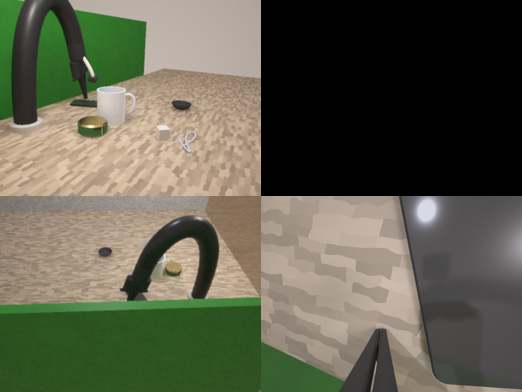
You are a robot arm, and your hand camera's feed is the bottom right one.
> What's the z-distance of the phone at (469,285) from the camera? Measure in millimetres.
72 mm
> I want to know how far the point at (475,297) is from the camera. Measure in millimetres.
73 mm
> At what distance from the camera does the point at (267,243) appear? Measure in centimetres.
12.6 cm
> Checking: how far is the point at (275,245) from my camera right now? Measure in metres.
0.124 m
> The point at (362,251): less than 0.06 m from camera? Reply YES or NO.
NO
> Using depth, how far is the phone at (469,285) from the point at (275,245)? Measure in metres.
0.170 m
